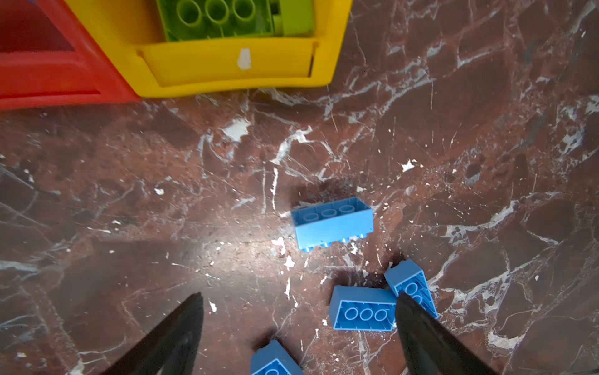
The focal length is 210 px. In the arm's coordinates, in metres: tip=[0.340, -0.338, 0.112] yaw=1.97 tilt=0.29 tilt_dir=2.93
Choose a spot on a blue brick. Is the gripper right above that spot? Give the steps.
Blue brick: at (362, 307)
Where the gripper would land: (277, 220)
Error right in the image ~ 0.080 m
Error up in the image ~ -0.084 m
Image right, in the arm's axes = (cos(yaw), sin(yaw)) = (cos(1.97), sin(1.97)) = (-0.389, 0.921)
Image up, in the arm's axes = (-sin(yaw), cos(yaw)) = (-0.921, -0.389)
Move = error right * image right + error up * image up = 0.080 * (-0.389, 0.921) + (-0.084) * (-0.921, -0.389) = (0.046, 0.106) m
Target = tip + move = (0.340, -0.338) + (0.046, 0.106) = (0.386, -0.232) m
Distance to move = sqrt(0.046**2 + 0.106**2) = 0.116 m
Lined up (within 0.02 m)? 0.116 >= 0.02, so no
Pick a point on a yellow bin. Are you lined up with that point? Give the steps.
Yellow bin: at (165, 69)
Where the gripper would land: (277, 220)
Error right in the image ~ -0.063 m
Error up in the image ~ 0.104 m
Image right, in the arm's axes = (cos(yaw), sin(yaw)) = (cos(1.97), sin(1.97)) = (-0.389, 0.921)
Image up, in the arm's axes = (-sin(yaw), cos(yaw)) = (-0.921, -0.389)
Move = error right * image right + error up * image up = -0.063 * (-0.389, 0.921) + 0.104 * (-0.921, -0.389) = (-0.071, -0.098) m
Target = tip + move = (0.340, -0.338) + (-0.071, -0.098) = (0.269, -0.436) m
Distance to move = sqrt((-0.071)**2 + (-0.098)**2) = 0.121 m
Lined up (within 0.02 m)? 0.121 >= 0.02, so no
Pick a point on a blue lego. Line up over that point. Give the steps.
Blue lego: at (327, 223)
Where the gripper would land: (277, 220)
Error right in the image ~ 0.037 m
Error up in the image ~ 0.007 m
Image right, in the arm's axes = (cos(yaw), sin(yaw)) = (cos(1.97), sin(1.97)) = (-0.389, 0.921)
Image up, in the arm's axes = (-sin(yaw), cos(yaw)) = (-0.921, -0.389)
Move = error right * image right + error up * image up = 0.037 * (-0.389, 0.921) + 0.007 * (-0.921, -0.389) = (-0.021, 0.031) m
Target = tip + move = (0.340, -0.338) + (-0.021, 0.031) = (0.319, -0.307) m
Distance to move = sqrt((-0.021)**2 + 0.031**2) = 0.037 m
Lined up before the move (within 0.02 m)? 0.037 >= 0.02, so no
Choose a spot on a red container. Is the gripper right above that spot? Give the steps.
Red container: at (57, 69)
Where the gripper would land: (277, 220)
Error right in the image ~ -0.114 m
Error up in the image ~ 0.101 m
Image right, in the arm's axes = (cos(yaw), sin(yaw)) = (cos(1.97), sin(1.97)) = (-0.389, 0.921)
Image up, in the arm's axes = (-sin(yaw), cos(yaw)) = (-0.921, -0.389)
Move = error right * image right + error up * image up = -0.114 * (-0.389, 0.921) + 0.101 * (-0.921, -0.389) = (-0.049, -0.144) m
Target = tip + move = (0.340, -0.338) + (-0.049, -0.144) = (0.291, -0.482) m
Distance to move = sqrt((-0.049)**2 + (-0.144)**2) = 0.152 m
Lined up (within 0.02 m)? 0.152 >= 0.02, so no
